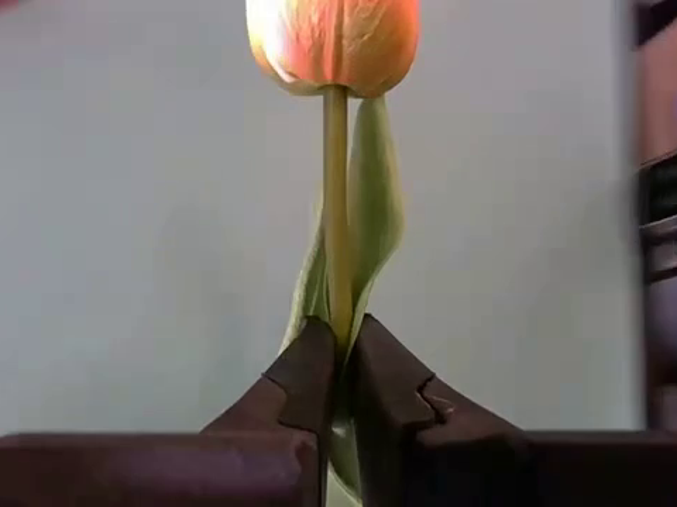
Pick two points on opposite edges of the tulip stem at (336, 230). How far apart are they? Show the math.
True size: about 5.5 cm
Edges: (333, 86), (340, 352)
Size in the image = sqrt((340 - 333)^2 + (352 - 86)^2) = 266 px
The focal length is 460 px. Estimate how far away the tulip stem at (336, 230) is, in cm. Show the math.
Distance = focal length * true size / size in the image = 460 * 5.5 / 266 = 9.5 cm
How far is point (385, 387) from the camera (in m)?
0.07
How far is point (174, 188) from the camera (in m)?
0.22
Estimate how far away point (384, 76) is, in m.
0.10
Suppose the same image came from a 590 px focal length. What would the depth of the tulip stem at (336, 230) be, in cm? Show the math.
Distance = focal length * true size / size in the image = 590 * 5.5 / 266 = 12.2 cm
